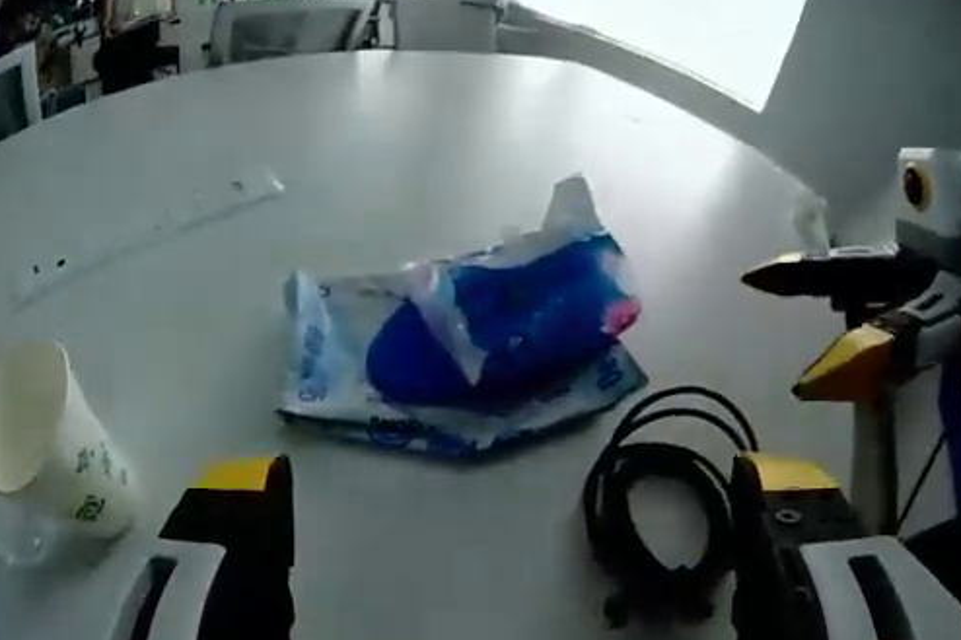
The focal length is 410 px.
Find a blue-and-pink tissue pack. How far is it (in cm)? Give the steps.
Location: (462, 356)
Opposite edges: (428, 262), (493, 449)
Size in pixels = √((493 − 428)² + (449 − 262)²) = 198 px
Physical size ≈ 11.3 cm
Distance = focal length × physical size ÷ size in pixels = 410 × 11.3 ÷ 198 = 23.4 cm
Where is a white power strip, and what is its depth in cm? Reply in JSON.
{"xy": [211, 201], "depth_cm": 30.7}
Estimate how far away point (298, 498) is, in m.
0.160
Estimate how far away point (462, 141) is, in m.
0.502
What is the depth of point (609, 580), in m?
0.165
